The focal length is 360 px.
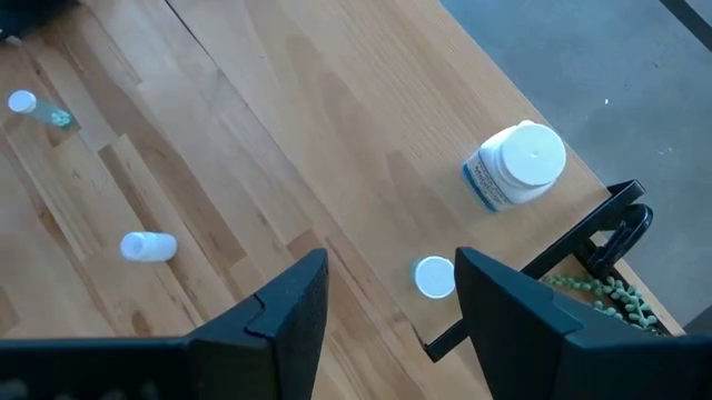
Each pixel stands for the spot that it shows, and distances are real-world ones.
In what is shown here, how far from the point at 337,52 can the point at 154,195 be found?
306 millimetres

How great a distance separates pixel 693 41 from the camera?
4.459ft

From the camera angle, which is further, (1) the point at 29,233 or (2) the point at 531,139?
(1) the point at 29,233

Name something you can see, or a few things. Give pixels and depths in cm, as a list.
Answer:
- small capped bottle [435,277]: 23.0 cm
- fat white bottle [514,167]: 21.7 cm

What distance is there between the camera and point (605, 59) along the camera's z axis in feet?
4.44

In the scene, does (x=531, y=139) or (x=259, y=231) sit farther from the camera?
(x=259, y=231)

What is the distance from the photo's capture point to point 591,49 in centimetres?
136.0

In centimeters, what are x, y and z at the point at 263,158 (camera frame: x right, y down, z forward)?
(-12.8, -5.5, 46.3)

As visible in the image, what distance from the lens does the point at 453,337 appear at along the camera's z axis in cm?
25.3

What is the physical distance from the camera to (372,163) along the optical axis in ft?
1.00

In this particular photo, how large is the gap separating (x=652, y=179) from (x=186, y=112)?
4.955 feet

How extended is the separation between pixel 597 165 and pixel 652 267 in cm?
39.6

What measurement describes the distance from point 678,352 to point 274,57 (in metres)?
0.34

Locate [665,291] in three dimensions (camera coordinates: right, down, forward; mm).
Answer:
(1040, 312, 1222)

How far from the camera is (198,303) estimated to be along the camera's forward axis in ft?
1.43

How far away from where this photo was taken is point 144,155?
0.47 meters

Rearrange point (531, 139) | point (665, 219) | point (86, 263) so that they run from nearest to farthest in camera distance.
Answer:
point (531, 139)
point (86, 263)
point (665, 219)

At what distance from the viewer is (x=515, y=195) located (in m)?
0.23
